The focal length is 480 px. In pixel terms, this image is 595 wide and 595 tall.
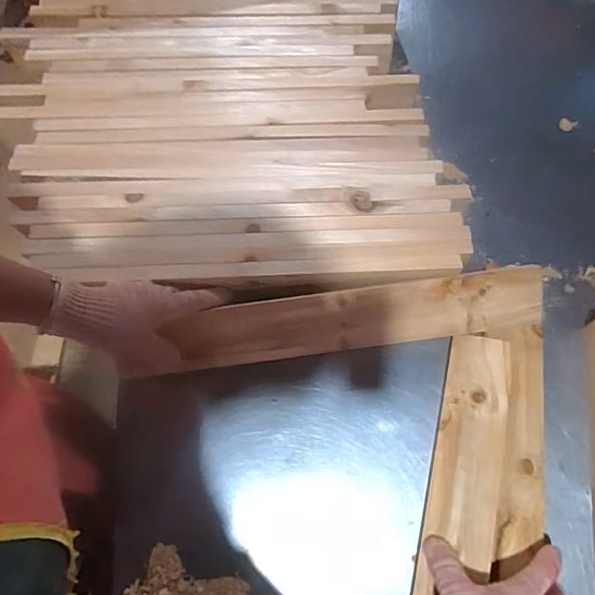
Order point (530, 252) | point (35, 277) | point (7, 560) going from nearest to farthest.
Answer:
point (7, 560), point (35, 277), point (530, 252)

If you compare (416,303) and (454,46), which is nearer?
(416,303)

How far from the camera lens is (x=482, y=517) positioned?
0.477 metres

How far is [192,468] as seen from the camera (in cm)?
54.0

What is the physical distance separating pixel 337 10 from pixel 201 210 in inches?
14.93

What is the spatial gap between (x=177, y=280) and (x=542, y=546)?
472 mm

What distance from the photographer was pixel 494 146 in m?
0.674

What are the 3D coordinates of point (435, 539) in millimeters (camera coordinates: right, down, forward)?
(139, 245, 476)

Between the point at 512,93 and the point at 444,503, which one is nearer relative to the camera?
the point at 444,503

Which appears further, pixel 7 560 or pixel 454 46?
pixel 454 46

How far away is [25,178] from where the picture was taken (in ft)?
1.989

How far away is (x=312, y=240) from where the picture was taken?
1.819ft

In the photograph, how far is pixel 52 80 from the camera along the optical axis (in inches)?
26.24

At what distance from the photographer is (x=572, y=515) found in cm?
49.5

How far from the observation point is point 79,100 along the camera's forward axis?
655 millimetres

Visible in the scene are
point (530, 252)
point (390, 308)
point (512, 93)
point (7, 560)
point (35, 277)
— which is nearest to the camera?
point (7, 560)

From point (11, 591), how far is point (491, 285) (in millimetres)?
485

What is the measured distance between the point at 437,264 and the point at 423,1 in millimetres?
530

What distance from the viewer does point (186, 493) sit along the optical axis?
0.529 meters

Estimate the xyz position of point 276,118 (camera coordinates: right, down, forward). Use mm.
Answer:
(-26, -233, 618)

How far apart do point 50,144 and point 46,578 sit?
54.5 cm

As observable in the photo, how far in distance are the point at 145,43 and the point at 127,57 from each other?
0.033 m

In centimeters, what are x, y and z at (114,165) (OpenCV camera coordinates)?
(-22.9, -16.5, 61.0)
